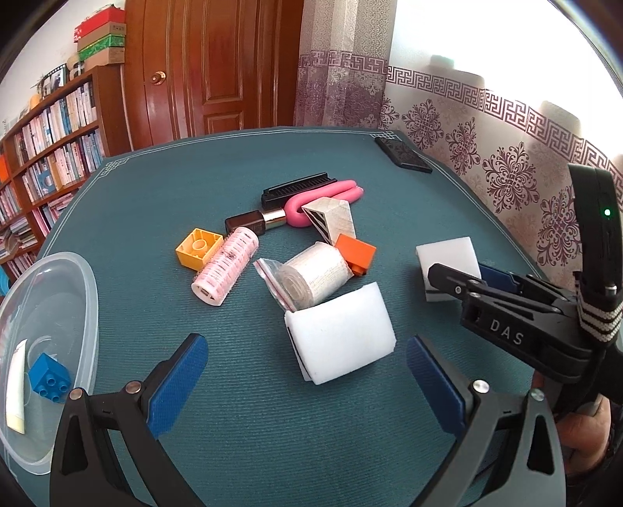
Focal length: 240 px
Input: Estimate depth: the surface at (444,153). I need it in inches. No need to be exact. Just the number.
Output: 18
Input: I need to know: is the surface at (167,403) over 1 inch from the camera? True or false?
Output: true
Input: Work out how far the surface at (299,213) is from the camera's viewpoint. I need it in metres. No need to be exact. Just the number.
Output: 0.24
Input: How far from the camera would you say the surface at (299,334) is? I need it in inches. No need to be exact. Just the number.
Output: 5
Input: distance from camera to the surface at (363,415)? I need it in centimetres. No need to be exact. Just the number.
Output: 13
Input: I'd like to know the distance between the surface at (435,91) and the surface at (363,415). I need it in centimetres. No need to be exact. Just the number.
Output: 64
